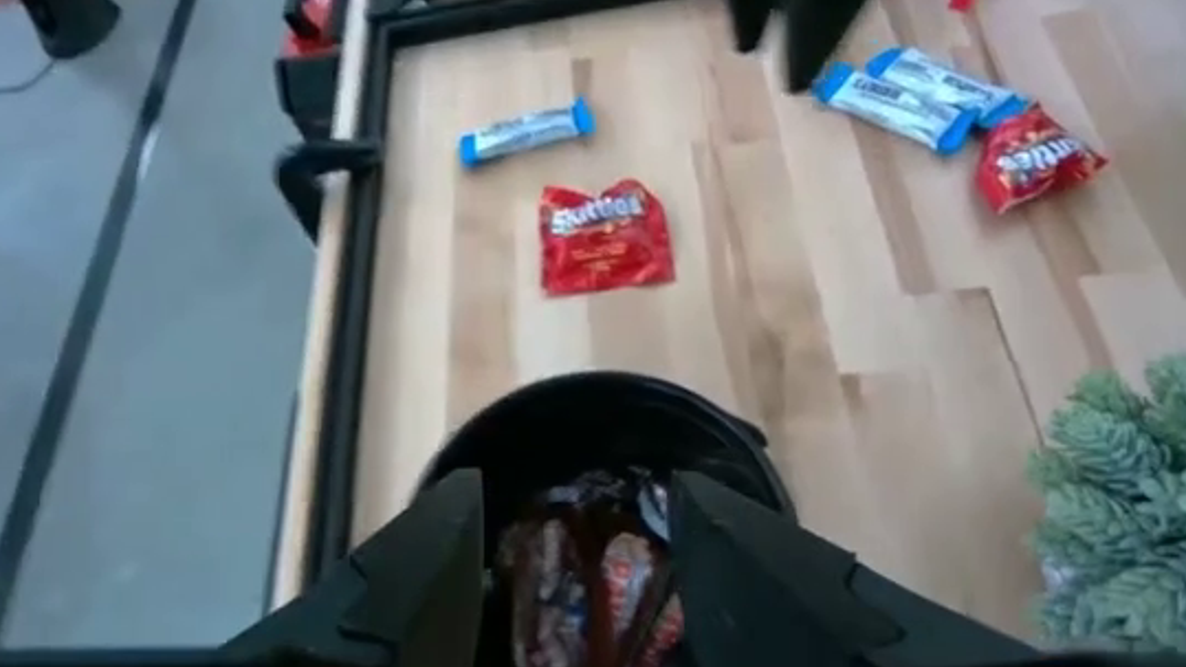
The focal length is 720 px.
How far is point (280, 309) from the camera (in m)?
1.550
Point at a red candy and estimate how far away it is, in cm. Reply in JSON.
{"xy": [1039, 161], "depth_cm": 38.7}
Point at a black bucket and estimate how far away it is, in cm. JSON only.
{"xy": [588, 421], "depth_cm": 30.6}
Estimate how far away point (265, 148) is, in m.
1.787
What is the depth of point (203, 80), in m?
1.960
